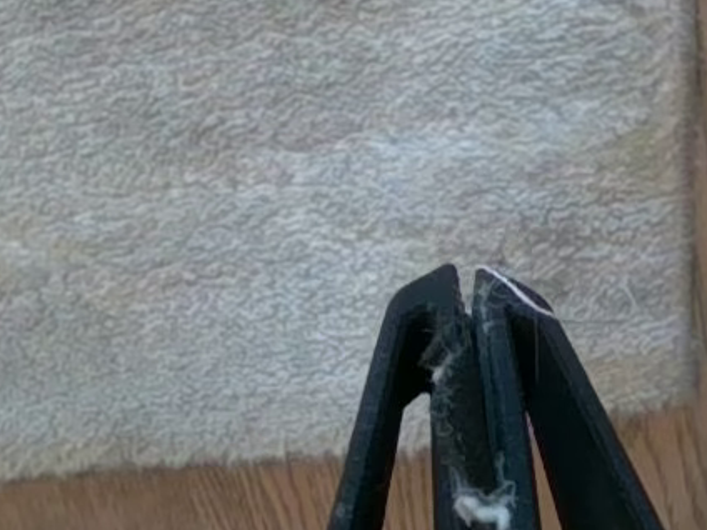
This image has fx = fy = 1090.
The spot at pixel (x=177, y=34) lies at roughly 43.2 centimeters from the camera.
From the lens, the spot at pixel (x=676, y=4) is about 40.1 centimeters away.
A straight line from the spot at pixel (x=177, y=34) to the spot at pixel (x=639, y=62) would be 17.6 centimeters long.
Depth comparison of the spot at pixel (x=639, y=62) and the spot at pixel (x=82, y=289): the farther is the spot at pixel (x=82, y=289).
